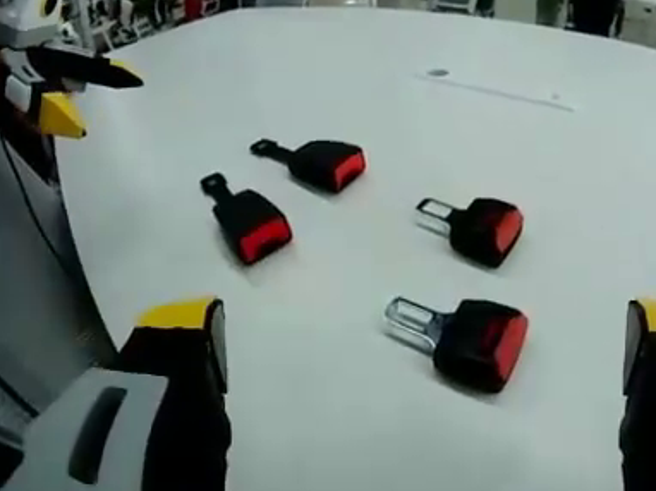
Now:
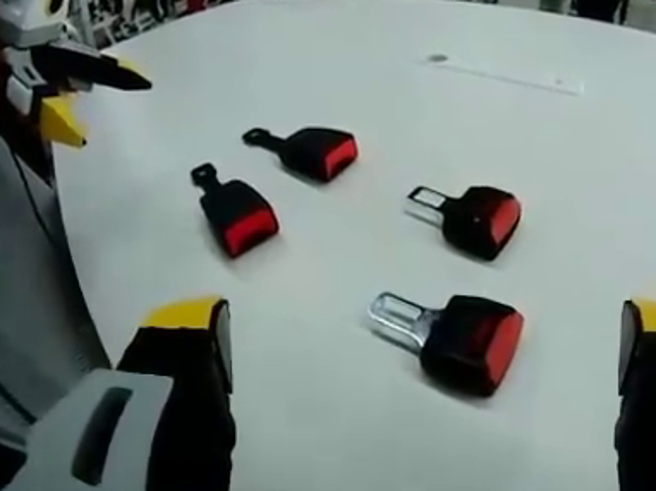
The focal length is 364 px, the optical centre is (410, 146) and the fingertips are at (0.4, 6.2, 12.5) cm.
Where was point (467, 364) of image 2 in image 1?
[479, 361]
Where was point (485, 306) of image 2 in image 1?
[493, 309]
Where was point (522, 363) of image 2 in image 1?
[527, 364]
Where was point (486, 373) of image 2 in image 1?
[496, 370]
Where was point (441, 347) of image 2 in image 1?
[454, 347]
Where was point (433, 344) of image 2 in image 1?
[445, 345]
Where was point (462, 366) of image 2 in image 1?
[475, 363]
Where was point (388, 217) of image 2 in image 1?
[397, 227]
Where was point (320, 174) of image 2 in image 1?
[330, 185]
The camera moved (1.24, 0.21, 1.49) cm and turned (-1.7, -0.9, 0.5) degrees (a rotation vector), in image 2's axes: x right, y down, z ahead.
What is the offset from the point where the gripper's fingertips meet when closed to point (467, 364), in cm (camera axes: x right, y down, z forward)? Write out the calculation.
Same point in image 1: (479, 361)
Lens distortion: too large to triangulate
Depth by eye ~ 16.3 cm
Right of the camera ~ 3.0 cm
Down from the camera ~ 11.4 cm
Offset = (right, down, depth) - fingertips = (3.0, 11.4, 16.3) - (0.4, 6.2, 12.5) = (2.6, 5.2, 3.8) cm
If I closed now, would that point be between the fingertips? no
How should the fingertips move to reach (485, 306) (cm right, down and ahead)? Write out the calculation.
Same point in image 1: (493, 309)
Lens distortion: too large to triangulate
Depth by eye ~ 19.2 cm
Right of the camera ~ 4.3 cm
Down from the camera ~ 9.2 cm
Offset = (right, down, depth) - fingertips = (4.3, 9.2, 19.2) - (0.4, 6.2, 12.5) = (3.9, 3.0, 6.7) cm
If I closed now, would that point be between the fingertips? no
